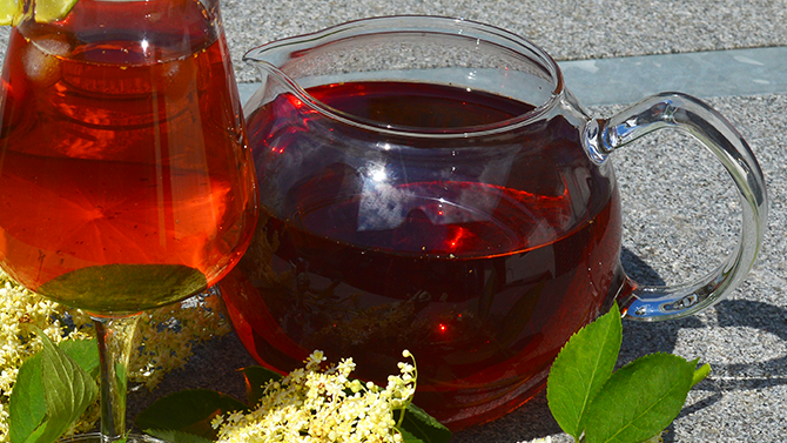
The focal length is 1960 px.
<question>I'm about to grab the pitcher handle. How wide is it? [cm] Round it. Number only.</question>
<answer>5</answer>
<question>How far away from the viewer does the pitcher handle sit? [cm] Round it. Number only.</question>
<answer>62</answer>
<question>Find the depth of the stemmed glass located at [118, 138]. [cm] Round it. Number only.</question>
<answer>55</answer>
